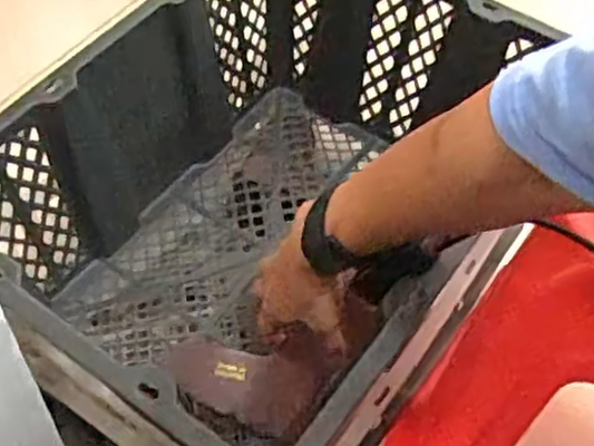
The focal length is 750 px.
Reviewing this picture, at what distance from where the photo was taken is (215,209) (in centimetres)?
78.6

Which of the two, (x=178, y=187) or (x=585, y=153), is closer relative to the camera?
(x=585, y=153)

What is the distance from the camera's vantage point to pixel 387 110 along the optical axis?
0.84 metres

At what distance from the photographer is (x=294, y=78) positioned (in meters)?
0.89

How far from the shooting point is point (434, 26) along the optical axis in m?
0.74

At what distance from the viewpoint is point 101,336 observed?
0.74 meters

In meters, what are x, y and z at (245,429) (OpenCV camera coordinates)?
(-0.045, 0.181, 0.652)

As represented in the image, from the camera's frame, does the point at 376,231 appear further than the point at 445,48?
No

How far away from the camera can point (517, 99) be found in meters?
0.35

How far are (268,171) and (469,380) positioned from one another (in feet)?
1.17

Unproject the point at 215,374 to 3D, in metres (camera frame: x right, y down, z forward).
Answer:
(-0.071, 0.131, 0.645)

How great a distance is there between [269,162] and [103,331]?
25.6 cm

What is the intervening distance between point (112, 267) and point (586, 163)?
52.5cm

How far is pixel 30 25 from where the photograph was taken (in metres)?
1.72

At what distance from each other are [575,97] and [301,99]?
602 mm

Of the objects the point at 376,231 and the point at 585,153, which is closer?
the point at 585,153

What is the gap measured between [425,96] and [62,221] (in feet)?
1.29

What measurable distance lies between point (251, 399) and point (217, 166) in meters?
0.28

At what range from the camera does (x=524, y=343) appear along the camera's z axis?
0.50 metres

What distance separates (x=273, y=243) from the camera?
762 millimetres

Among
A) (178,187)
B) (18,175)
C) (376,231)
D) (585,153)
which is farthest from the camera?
(178,187)

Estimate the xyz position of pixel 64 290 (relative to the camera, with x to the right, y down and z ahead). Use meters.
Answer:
(-0.228, 0.066, 0.725)

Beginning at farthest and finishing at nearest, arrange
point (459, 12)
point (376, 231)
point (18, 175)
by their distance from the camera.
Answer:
1. point (459, 12)
2. point (18, 175)
3. point (376, 231)
